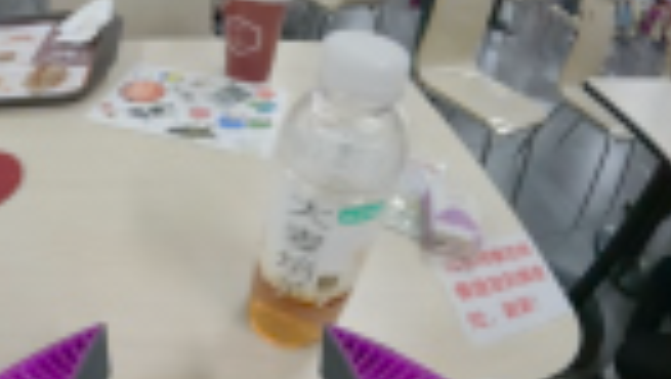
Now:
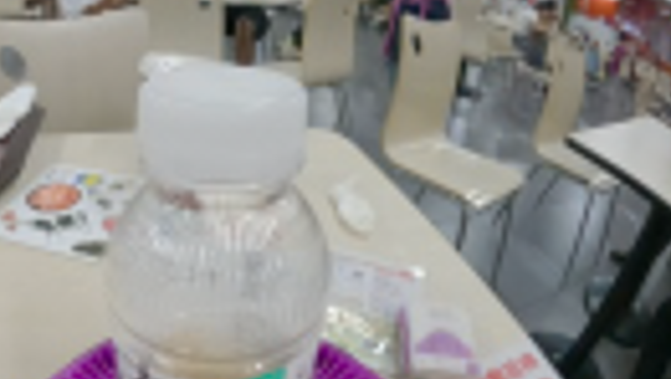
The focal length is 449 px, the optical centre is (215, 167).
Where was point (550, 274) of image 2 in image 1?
[566, 211]
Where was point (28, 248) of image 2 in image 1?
[129, 131]
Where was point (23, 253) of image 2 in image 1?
[125, 136]
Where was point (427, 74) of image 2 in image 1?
[462, 5]
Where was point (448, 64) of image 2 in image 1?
out of view
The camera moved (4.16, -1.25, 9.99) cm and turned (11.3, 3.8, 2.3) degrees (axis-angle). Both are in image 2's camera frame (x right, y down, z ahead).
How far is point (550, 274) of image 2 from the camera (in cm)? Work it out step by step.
Same point in image 1: (566, 211)
Lens distortion: too large to triangulate
Depth ≈ 149.6 cm
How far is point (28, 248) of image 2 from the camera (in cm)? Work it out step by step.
Same point in image 1: (129, 131)
Lens distortion: too large to triangulate
Depth ≈ 37.0 cm
